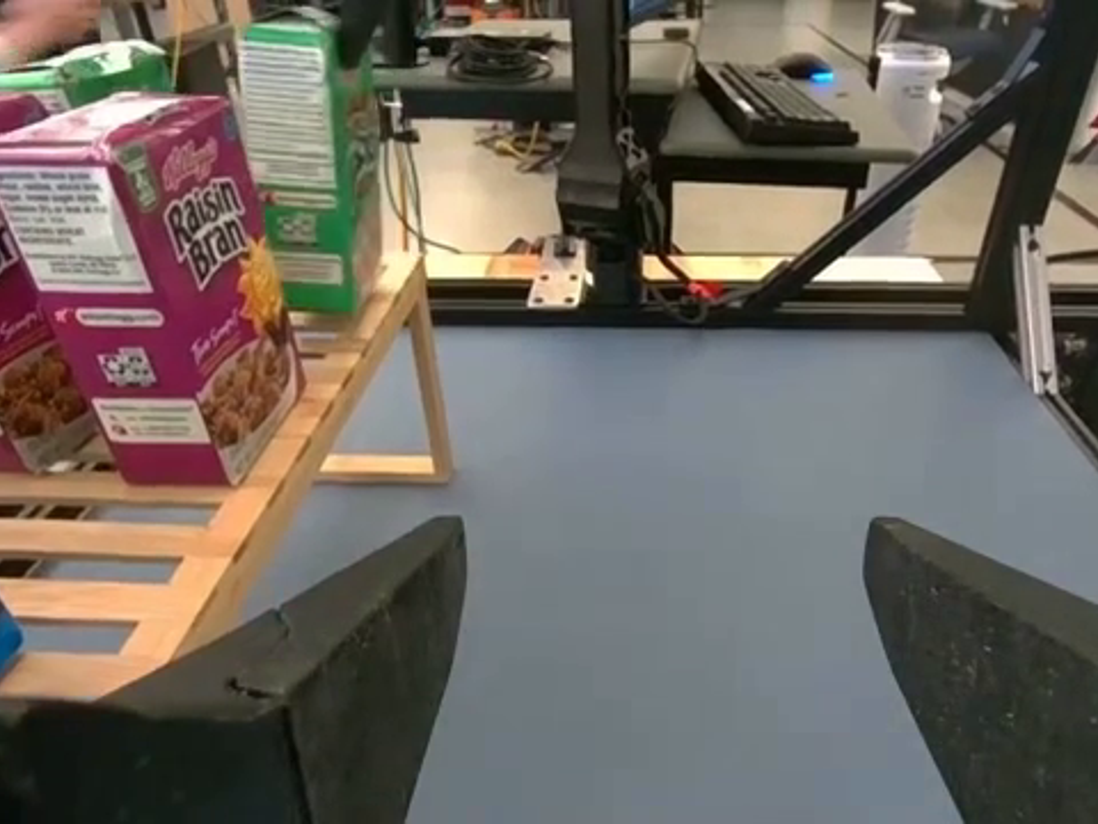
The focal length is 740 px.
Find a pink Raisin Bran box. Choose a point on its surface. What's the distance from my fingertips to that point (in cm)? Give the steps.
Where the fingertips would meet: pixel (669, 549), depth ≈ 11.0 cm
Pink Raisin Bran box: pixel (120, 179), depth ≈ 20.5 cm
Ahead = object depth - fingertip depth = 20.5 - 11.0 = 9.5 cm
Right of the fingertips ≈ -14.4 cm
Down from the fingertips ≈ -8.6 cm
Total distance = √(ahead² + right² + down²) = √(9.5² + (-14.4)² + (-8.6)²) = 19.3 cm
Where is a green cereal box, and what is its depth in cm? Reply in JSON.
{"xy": [312, 122], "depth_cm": 31.0}
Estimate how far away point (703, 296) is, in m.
0.713
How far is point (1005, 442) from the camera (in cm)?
57.0
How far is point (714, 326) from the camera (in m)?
0.725
